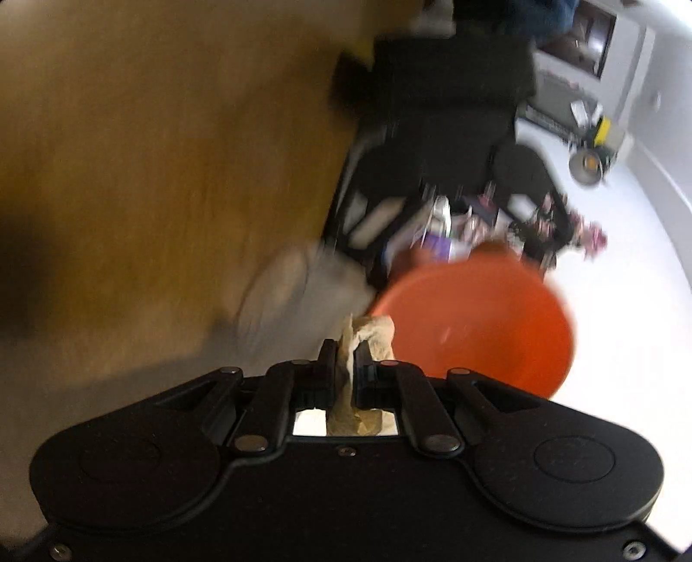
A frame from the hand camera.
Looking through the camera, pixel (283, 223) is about 17 centimeters away.
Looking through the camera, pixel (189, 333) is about 13 centimeters away.
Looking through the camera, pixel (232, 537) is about 3 centimeters away.
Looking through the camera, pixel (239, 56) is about 9 centimeters away.
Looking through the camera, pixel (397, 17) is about 16 centimeters away.
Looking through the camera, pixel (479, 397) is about 8 centimeters away.
